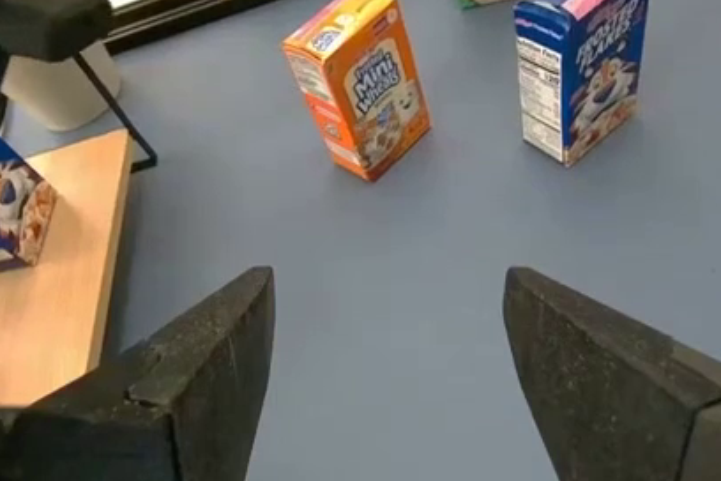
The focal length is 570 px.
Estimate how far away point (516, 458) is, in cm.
29.8
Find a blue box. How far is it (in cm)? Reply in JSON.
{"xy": [584, 16], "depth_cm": 31.2}
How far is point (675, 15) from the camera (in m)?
0.46
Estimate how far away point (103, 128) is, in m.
0.57
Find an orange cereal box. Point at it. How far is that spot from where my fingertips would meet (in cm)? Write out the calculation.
Where the fingertips would meet: pixel (391, 291), depth ~ 11.0 cm
Orange cereal box: pixel (347, 50), depth ~ 36.0 cm
Forward = object depth - fingertip depth = 36.0 - 11.0 = 25.0 cm
Right of the fingertips ~ -0.5 cm
Down from the fingertips ~ -10.7 cm
Straight-line distance = sqrt(forward**2 + right**2 + down**2) = sqrt(25.0**2 + (-0.5)**2 + (-10.7)**2) = 27.2 cm
